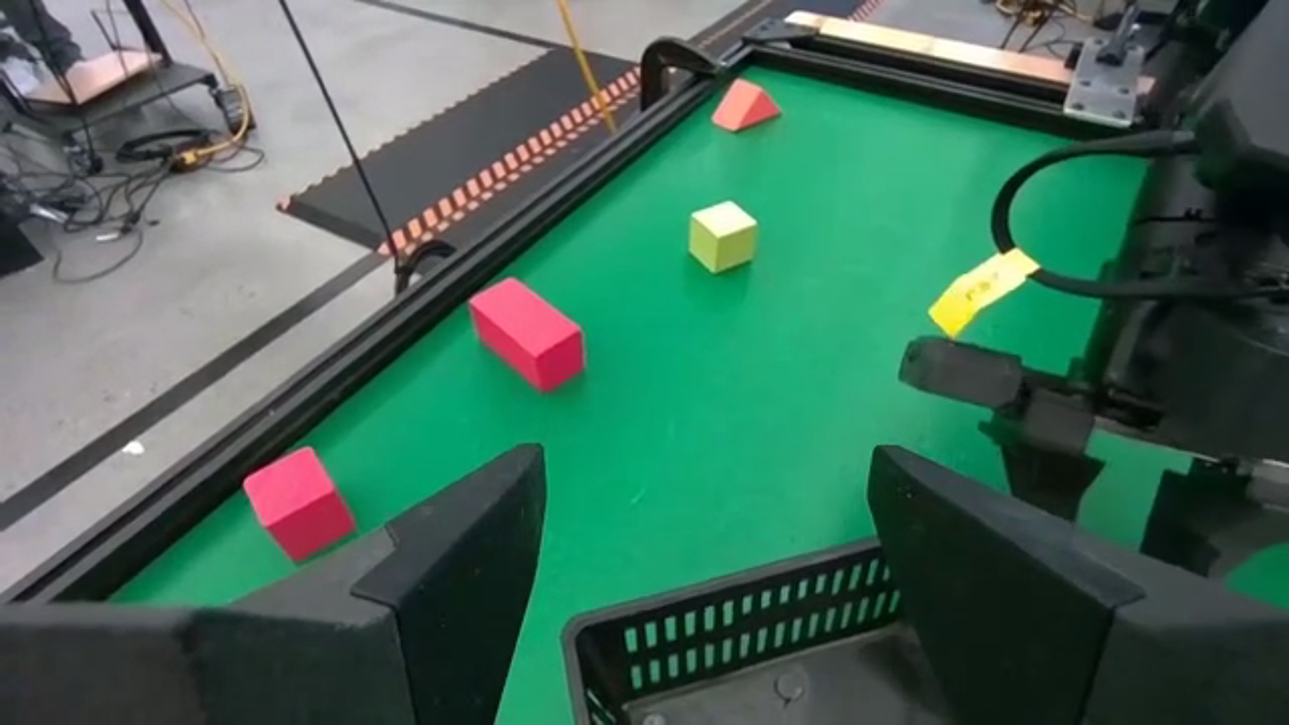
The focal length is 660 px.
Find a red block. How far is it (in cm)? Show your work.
Position in the image: (526, 331)
Edge pixels: (482, 293), (577, 374)
Apparent size = sqrt((577 - 482)**2 + (374 - 293)**2) = 125 px
Actual size ~ 7.0 cm
Depth = focal length * actual size / apparent size = 660 * 7.0 / 125 = 37.0 cm
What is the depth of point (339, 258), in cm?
183.3
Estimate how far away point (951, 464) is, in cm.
31.6
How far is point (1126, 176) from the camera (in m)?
0.50
